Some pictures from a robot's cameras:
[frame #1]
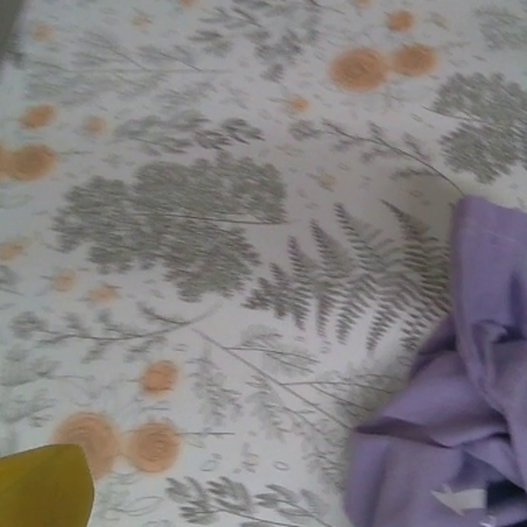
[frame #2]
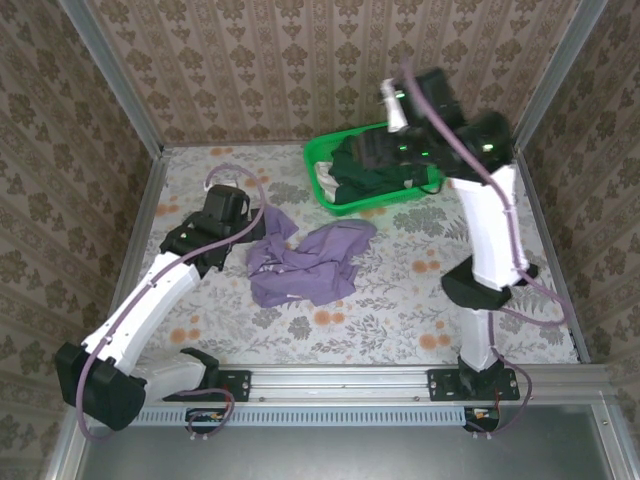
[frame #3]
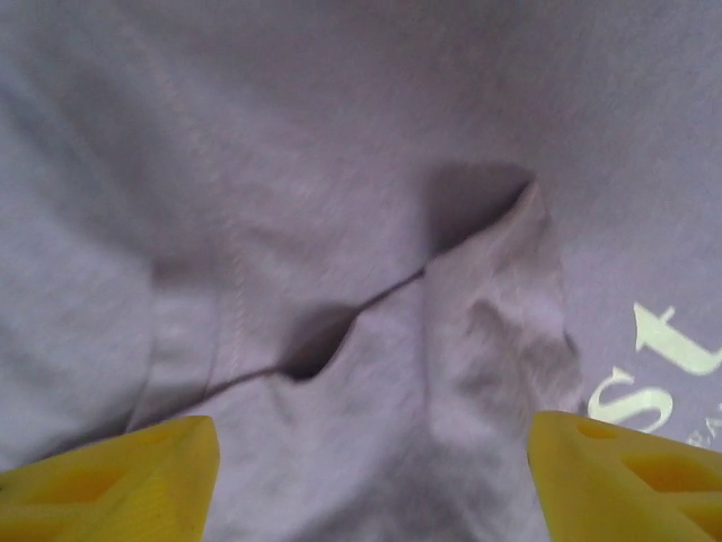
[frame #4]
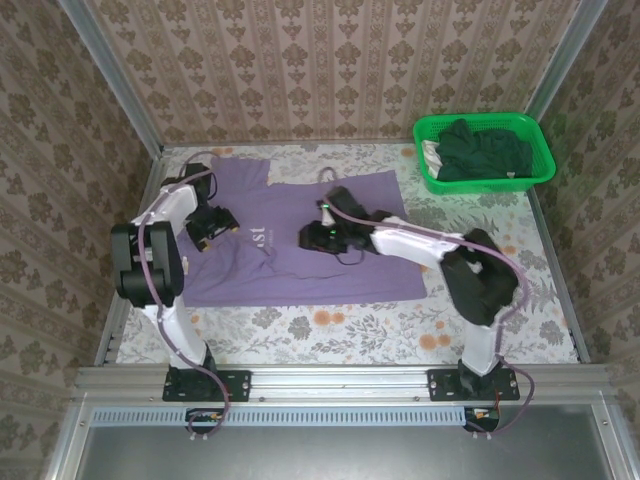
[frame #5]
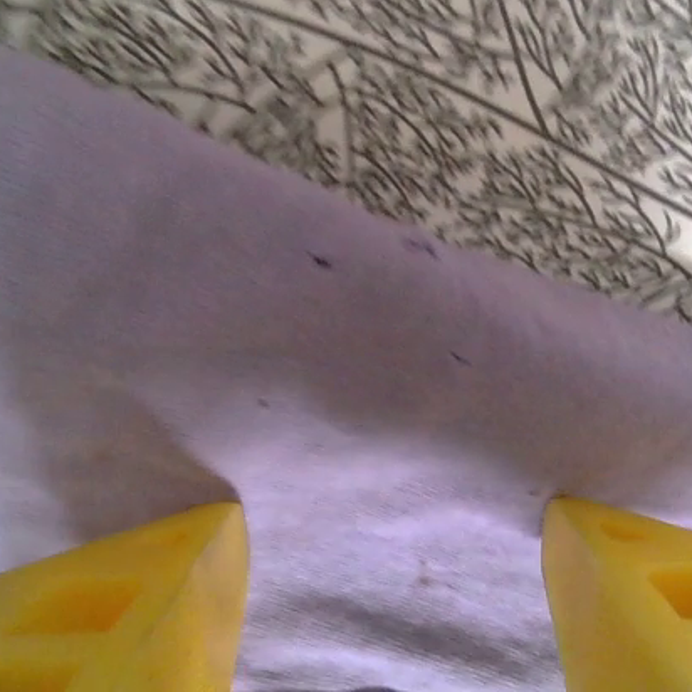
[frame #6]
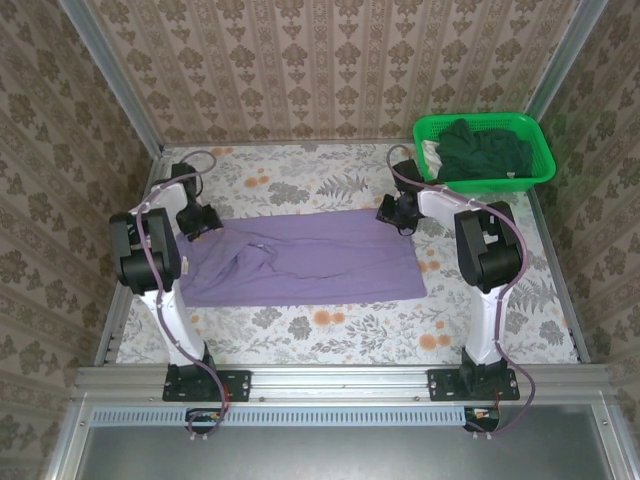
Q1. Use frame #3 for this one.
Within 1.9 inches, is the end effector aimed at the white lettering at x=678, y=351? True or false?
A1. False

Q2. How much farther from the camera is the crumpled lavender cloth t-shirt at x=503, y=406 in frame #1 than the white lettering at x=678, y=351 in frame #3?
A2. 3.7 inches

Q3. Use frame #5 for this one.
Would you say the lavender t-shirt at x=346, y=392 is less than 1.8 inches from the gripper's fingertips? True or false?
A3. True

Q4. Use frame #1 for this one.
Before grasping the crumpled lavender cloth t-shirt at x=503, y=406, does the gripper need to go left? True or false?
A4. False

